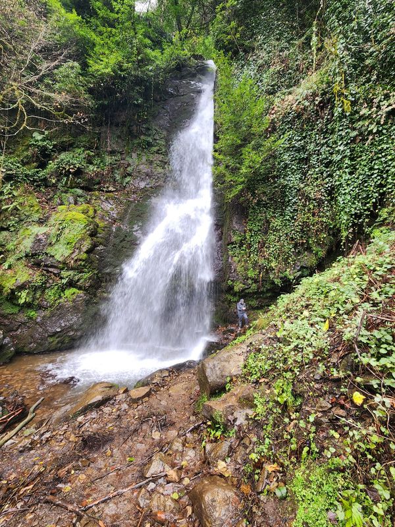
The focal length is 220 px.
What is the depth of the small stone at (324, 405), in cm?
222.1
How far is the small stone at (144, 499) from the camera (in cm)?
249.2
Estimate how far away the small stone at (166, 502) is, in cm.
236.9
